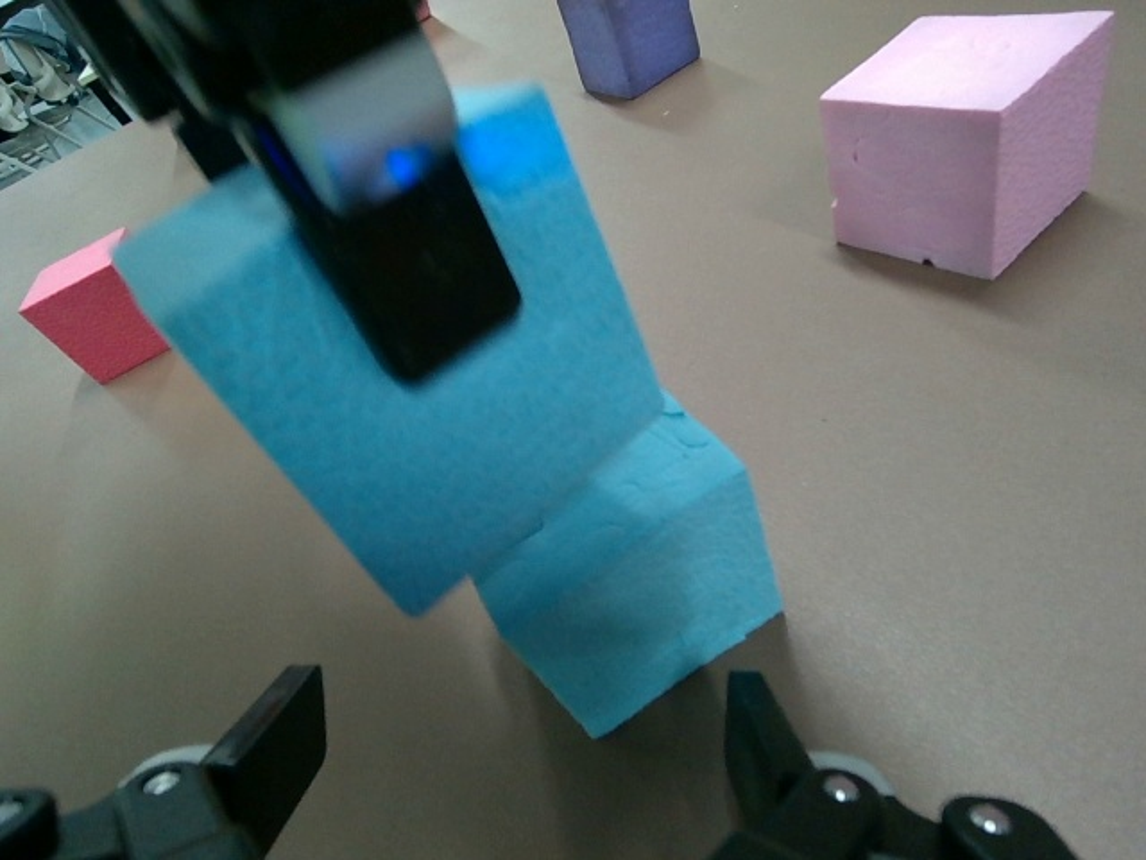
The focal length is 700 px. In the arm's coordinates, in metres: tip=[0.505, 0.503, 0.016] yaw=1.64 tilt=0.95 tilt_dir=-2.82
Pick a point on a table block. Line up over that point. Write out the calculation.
Table block: at (631, 581)
Spot straight below the gripper: (531, 685)
Error right in the picture: about 0.031 m
Error up in the picture: about 0.009 m
Picture right, in the arm's axes = (cos(yaw), sin(yaw)) = (cos(1.64), sin(1.64)) = (-0.069, 0.998)
Picture up, in the arm's axes = (-sin(yaw), cos(yaw)) = (-0.998, -0.069)
Move = error right * picture right + error up * picture up = 0.031 * (-0.069, 0.998) + 0.009 * (-0.998, -0.069) = (-0.011, 0.030) m
Goal = tip + move = (0.505, 0.503) + (-0.011, 0.030) = (0.494, 0.533) m
Distance to move = sqrt((-0.011)^2 + 0.030^2) = 0.032 m
Lined up before moving (within 0.02 m)? 0.032 >= 0.02, so no
